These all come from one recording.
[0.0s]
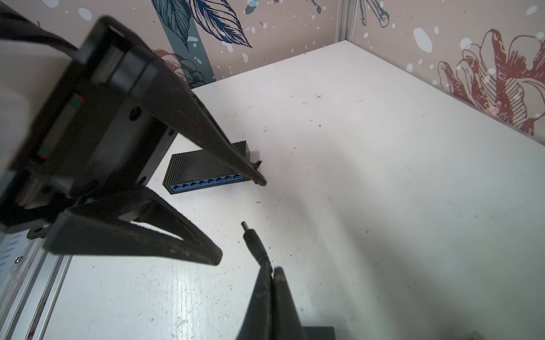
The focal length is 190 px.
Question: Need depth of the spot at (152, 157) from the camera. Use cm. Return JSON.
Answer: {"result_cm": 13.3}

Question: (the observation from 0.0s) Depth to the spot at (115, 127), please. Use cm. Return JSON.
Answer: {"result_cm": 8.9}

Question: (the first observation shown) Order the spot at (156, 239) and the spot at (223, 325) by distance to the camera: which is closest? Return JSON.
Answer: {"result": "spot at (156, 239)"}

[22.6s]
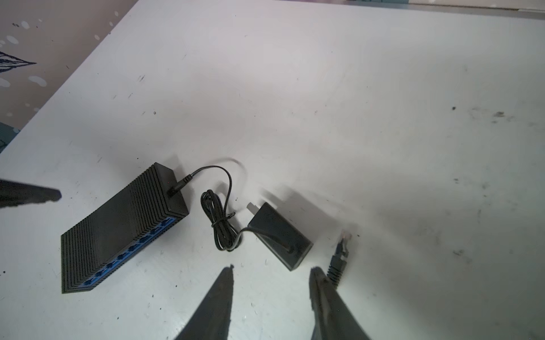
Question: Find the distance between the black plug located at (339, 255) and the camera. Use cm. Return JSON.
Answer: {"result_cm": 15.4}

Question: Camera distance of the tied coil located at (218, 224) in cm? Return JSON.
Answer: {"result_cm": 19.2}

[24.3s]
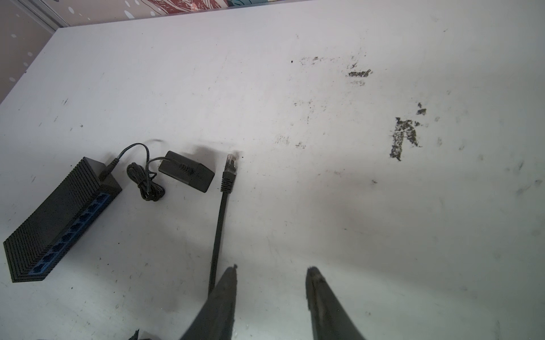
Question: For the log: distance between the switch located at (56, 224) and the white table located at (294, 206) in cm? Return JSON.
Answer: {"result_cm": 29.6}

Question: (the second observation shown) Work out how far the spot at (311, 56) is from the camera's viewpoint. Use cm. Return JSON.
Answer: {"result_cm": 25.7}

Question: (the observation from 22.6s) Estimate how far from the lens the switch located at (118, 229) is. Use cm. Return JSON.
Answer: {"result_cm": 20.8}

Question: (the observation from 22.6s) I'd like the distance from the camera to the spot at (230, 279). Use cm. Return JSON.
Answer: {"result_cm": 8.8}

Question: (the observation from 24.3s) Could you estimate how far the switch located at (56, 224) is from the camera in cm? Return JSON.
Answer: {"result_cm": 23.8}

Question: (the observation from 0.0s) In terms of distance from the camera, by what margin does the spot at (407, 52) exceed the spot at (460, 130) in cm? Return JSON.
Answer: {"result_cm": 15.8}

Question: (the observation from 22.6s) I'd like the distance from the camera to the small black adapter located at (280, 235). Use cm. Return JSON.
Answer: {"result_cm": 15.1}

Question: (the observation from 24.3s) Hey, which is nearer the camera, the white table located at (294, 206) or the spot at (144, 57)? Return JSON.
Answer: {"result": "white table located at (294, 206)"}

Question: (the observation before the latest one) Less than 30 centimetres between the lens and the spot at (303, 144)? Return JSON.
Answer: {"result": true}

